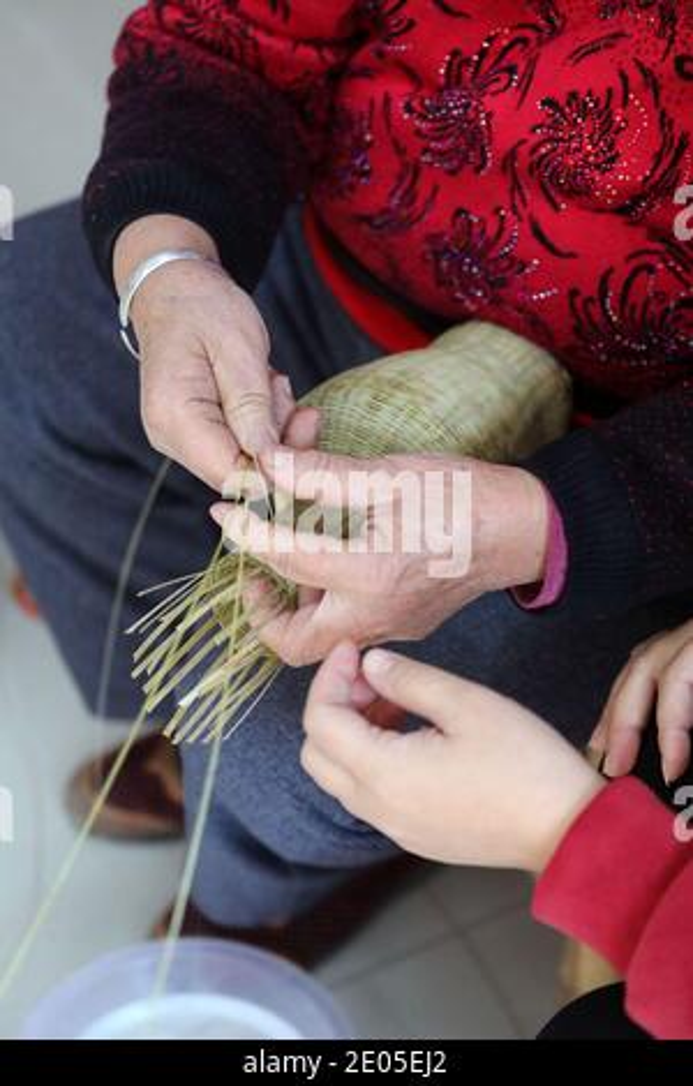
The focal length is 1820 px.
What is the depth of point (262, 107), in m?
1.25
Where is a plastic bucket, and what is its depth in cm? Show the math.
Location: (188, 999)
Edge pixels: (35, 1008), (331, 997)
Span in pixels = √((331 − 35)² + (1008 − 997)²) = 296 px
Actual span ≈ 23.3 cm
Distance = focal length × actual span ÷ span in pixels = 1820 × 23.3 ÷ 296 = 143.3 cm
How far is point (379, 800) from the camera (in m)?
1.04
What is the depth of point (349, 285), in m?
1.32
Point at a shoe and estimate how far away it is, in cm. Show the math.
Location: (313, 923)
Edge pixels: (153, 936), (421, 865)
Span in pixels = √((421 − 153)² + (936 − 865)²) = 277 px
Actual span ≈ 23.2 cm
Distance = focal length × actual span ÷ span in pixels = 1820 × 23.2 ÷ 277 = 152.4 cm
